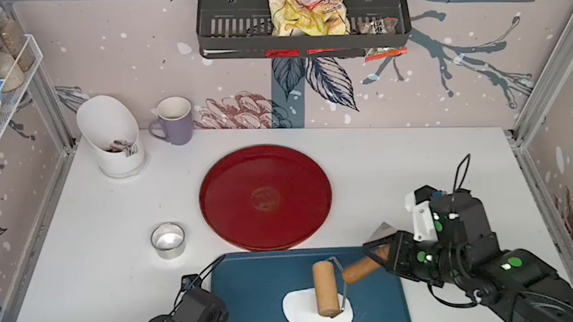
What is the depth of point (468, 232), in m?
0.613
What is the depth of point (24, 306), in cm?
95.1
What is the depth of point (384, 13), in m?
0.968
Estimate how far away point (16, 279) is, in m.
1.041
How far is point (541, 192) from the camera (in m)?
1.177
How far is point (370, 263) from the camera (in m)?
0.795
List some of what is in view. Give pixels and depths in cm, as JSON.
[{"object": "white cutlery holder", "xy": [110, 127], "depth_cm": 111.0}, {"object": "purple mug", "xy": [171, 121], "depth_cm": 116.2}]
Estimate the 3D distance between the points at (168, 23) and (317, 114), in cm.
43.5
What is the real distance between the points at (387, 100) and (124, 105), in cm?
65.3
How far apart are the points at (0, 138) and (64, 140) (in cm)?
46.6
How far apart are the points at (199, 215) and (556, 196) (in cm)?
85.1
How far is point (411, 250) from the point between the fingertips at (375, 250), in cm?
10.5
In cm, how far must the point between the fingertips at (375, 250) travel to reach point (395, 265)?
11.3
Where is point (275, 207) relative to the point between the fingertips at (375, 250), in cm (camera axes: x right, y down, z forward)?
-16.8, -5.4, 28.4
